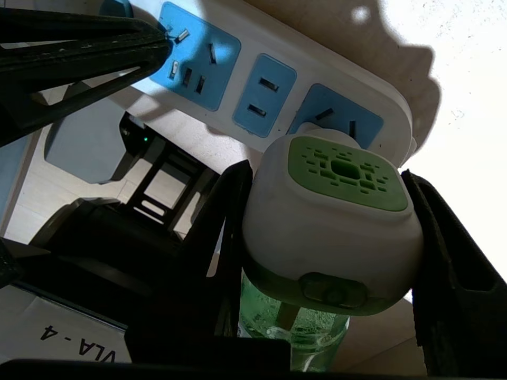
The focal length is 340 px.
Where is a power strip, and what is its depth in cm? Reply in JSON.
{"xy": [250, 77], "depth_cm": 16.0}
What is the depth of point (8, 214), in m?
1.373
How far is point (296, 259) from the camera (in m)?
0.081
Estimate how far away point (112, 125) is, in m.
0.786
